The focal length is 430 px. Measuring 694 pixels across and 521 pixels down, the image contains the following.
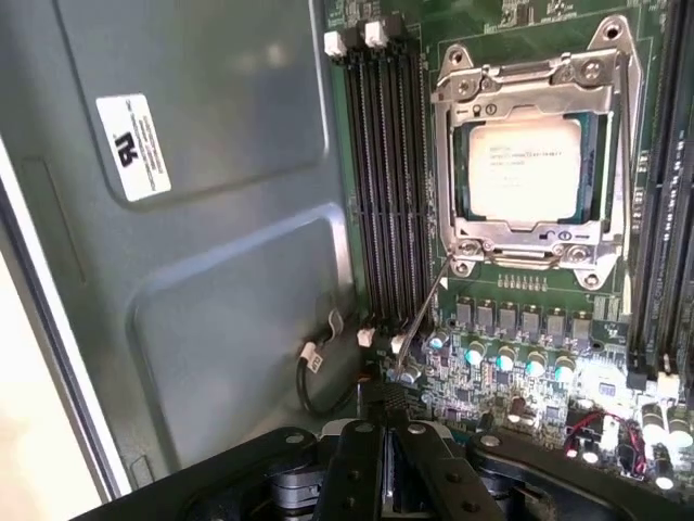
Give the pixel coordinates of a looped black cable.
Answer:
(309, 380)

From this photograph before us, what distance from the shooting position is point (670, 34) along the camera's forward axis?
0.458 feet

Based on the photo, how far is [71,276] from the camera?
0.116m

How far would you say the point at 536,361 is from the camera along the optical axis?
0.197 metres

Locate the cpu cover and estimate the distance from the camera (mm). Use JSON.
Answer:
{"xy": [531, 79], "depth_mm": 161}

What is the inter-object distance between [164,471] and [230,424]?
0.109ft

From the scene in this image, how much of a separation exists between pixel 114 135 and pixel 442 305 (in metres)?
0.163

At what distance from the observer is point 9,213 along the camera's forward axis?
0.100 m

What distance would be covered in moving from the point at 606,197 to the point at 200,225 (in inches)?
6.05

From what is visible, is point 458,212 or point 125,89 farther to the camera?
point 458,212

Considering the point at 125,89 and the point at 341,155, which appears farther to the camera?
the point at 341,155

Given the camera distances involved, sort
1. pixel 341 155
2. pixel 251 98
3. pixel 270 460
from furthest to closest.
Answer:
pixel 341 155 > pixel 251 98 > pixel 270 460

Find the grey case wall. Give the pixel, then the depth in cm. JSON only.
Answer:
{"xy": [218, 272], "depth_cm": 16.7}

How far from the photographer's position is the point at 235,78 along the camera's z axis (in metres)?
0.162

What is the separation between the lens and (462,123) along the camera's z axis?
17.8 centimetres

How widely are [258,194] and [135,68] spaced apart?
2.51 inches

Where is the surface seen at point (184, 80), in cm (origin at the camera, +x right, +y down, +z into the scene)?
(-5.5, -6.2, 14.3)

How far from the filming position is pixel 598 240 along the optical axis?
6.63 inches

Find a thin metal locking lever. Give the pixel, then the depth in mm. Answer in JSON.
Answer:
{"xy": [428, 299], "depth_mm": 218}

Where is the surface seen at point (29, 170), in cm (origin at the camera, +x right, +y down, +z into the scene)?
(-8.0, -2.4, 10.6)

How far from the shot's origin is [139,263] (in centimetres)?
13.5

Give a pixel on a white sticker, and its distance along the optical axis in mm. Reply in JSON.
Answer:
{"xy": [136, 147], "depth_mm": 130}
